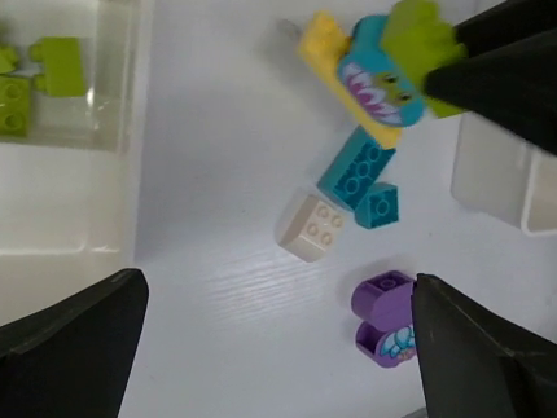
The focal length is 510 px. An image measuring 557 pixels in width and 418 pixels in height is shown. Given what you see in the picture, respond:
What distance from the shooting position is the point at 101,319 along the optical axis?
117 millimetres

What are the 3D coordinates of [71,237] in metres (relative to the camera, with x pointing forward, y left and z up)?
(0.336, 0.136, -0.019)

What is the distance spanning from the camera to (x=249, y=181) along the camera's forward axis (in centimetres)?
38.9

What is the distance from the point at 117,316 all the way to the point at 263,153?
0.27 meters

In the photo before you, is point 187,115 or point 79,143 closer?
point 79,143

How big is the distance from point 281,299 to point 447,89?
0.22m

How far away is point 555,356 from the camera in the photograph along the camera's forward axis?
8.2 cm

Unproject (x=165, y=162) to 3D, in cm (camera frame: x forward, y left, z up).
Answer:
(35.6, 7.8, 3.2)

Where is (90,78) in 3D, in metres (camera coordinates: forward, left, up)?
(0.320, 0.116, 0.081)

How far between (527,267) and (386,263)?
0.21 meters

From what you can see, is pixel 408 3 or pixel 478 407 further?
pixel 408 3

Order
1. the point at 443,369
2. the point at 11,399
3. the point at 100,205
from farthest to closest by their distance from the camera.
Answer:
the point at 100,205, the point at 443,369, the point at 11,399

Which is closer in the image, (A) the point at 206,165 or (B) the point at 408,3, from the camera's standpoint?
(B) the point at 408,3

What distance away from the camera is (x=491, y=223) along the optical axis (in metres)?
0.52

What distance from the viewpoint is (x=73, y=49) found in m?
0.28

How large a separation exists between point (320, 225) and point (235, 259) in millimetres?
72

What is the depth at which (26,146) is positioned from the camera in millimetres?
313

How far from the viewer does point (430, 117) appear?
45.7 cm

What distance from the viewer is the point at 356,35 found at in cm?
28.5

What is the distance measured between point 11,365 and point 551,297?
0.64 meters

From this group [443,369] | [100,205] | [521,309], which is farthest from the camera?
[521,309]

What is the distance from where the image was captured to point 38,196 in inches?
12.67

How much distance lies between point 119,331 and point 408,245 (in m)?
0.38
